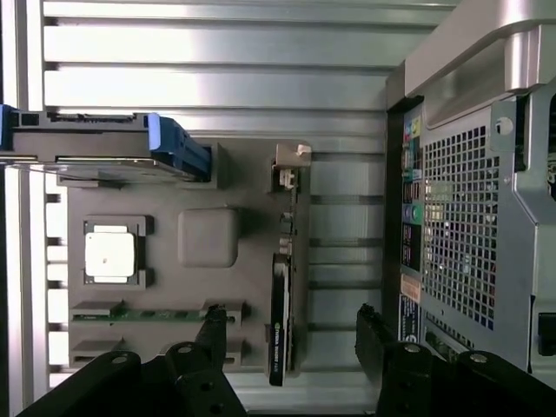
Of the spot at pixel <537, 307> and the spot at pixel <286, 124>, the lower depth value goes to the spot at pixel <537, 307>.
Out of the spot at pixel <83, 277> and the spot at pixel <449, 42>, closest to the camera is the spot at pixel <449, 42>.
The spot at pixel <238, 175> has a depth from the camera of 30.8 centimeters.
The distance of the spot at pixel <83, 277> from the spot at pixel <286, 124> is about 22.4 centimeters.
